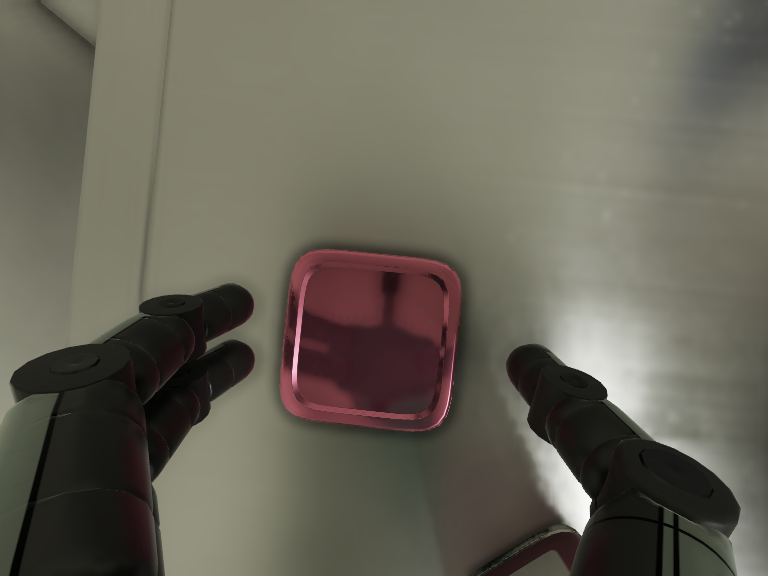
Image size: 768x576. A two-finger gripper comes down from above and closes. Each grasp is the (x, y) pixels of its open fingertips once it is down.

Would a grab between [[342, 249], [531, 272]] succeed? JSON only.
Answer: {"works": false, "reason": "finger_hits_object"}

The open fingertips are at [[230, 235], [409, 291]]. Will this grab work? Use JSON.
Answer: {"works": false, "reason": "finger_hits_object"}

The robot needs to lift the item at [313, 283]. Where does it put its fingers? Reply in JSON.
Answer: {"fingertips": [[278, 325], [466, 346]]}

